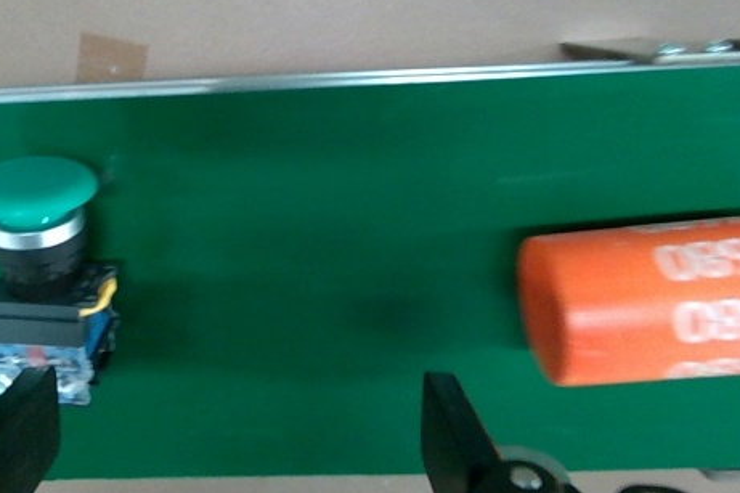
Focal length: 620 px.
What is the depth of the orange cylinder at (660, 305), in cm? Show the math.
True span ≈ 4.5 cm
Edges: (655, 226), (665, 378)
Span in the image = √((665 - 655)² + (378 - 226)²) = 152 px
Distance from the camera = focal length × true span / span in the image = 620 × 4.5 / 152 = 18.4 cm
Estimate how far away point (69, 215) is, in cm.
19.3
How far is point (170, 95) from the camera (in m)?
0.194
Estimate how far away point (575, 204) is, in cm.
20.0
